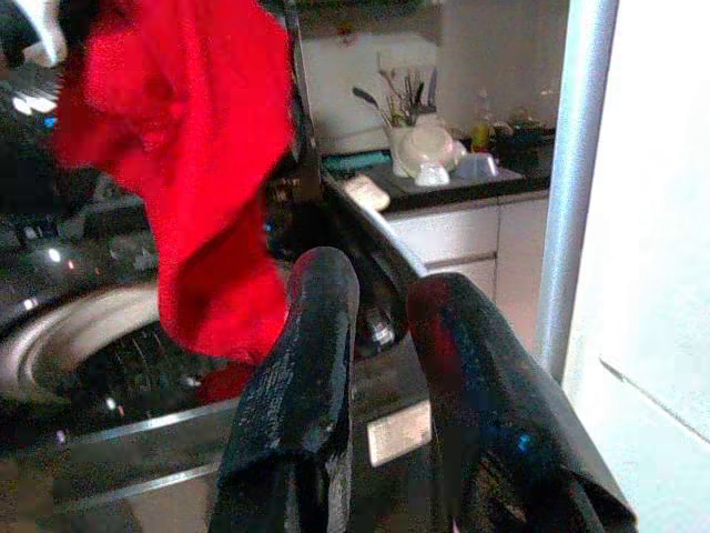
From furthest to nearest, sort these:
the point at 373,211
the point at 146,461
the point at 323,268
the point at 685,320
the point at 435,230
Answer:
the point at 435,230 > the point at 373,211 > the point at 146,461 > the point at 685,320 > the point at 323,268

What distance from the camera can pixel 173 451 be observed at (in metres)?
0.33

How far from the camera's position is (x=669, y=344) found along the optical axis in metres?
0.24

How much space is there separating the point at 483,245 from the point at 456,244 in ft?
0.18

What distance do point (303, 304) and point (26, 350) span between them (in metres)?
0.65

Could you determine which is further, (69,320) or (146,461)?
(69,320)

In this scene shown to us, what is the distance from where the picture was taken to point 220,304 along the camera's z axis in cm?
37.0

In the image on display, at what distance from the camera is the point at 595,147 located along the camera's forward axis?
0.898 feet

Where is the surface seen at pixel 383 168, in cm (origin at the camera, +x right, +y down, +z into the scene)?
(7.4, -22.1, 105.1)

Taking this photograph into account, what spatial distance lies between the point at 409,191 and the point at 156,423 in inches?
26.60

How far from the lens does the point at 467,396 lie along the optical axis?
0.07 meters

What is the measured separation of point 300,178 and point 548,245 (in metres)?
0.39

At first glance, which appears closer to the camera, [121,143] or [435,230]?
[121,143]

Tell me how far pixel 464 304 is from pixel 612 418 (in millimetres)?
271

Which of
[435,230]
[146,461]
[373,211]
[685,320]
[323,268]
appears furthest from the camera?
[435,230]

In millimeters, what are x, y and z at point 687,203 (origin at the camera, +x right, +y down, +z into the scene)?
(170, -29, 223)

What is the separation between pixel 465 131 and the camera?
3.548ft

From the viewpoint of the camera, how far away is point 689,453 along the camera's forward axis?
23.9cm

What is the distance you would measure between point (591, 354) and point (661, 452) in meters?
0.07

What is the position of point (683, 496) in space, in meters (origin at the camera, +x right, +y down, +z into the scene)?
(0.185, 0.131, 0.247)

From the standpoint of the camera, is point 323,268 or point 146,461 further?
point 146,461

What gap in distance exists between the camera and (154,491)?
334mm

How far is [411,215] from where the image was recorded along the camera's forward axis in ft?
2.80
